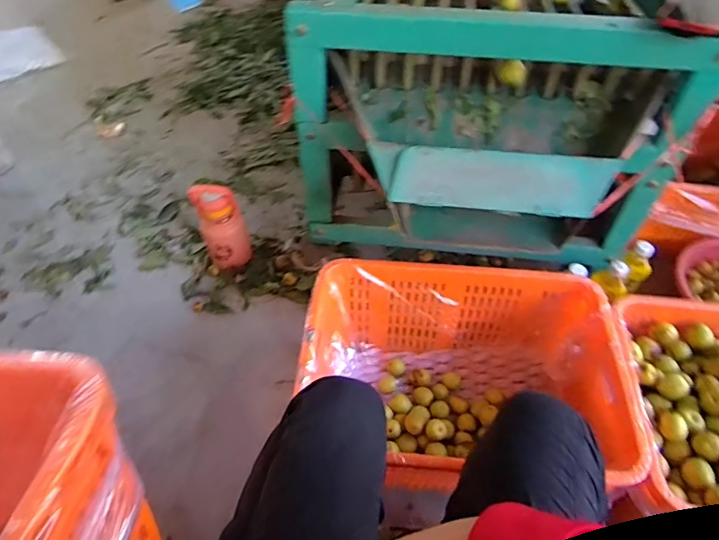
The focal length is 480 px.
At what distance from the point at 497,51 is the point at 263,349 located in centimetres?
77.0

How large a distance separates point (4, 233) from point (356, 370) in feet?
3.445

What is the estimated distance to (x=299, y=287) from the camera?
1.206 m

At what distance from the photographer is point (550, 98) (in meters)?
0.862

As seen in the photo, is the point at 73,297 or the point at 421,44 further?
the point at 73,297

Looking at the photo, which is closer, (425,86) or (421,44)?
(421,44)

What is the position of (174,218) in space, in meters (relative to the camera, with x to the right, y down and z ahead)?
(-0.523, -0.147, 1.361)

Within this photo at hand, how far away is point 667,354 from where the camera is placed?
882 millimetres

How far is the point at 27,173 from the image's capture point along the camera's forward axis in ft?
4.547

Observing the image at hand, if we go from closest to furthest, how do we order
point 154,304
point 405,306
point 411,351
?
point 405,306 < point 411,351 < point 154,304

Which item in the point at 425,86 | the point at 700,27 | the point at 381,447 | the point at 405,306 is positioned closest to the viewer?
the point at 381,447

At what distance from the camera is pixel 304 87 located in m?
0.841

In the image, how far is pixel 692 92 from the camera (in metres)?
0.774

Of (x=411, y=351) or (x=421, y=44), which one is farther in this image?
(x=411, y=351)

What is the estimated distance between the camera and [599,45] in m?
0.726

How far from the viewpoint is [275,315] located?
3.755 feet

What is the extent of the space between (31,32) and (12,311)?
1378 millimetres

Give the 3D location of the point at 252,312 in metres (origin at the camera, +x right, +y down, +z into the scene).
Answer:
(-0.257, 0.103, 1.159)

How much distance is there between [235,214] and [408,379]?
1.844ft

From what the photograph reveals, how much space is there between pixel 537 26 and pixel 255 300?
2.689 ft

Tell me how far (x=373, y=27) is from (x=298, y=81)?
0.154 metres

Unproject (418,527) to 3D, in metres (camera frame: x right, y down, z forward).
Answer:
(0.100, 0.440, 0.823)

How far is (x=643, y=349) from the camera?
872 millimetres
